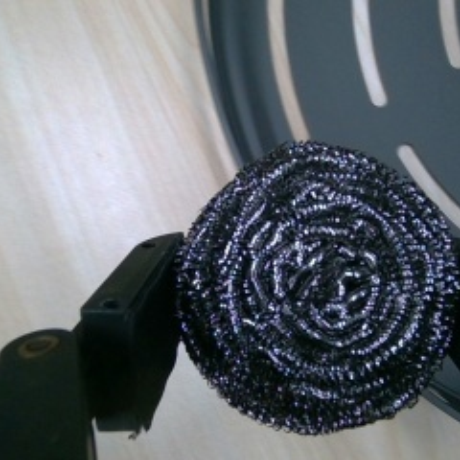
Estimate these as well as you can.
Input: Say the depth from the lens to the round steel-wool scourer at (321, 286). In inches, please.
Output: 2.7 in
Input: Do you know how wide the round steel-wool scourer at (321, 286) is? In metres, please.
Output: 0.049 m
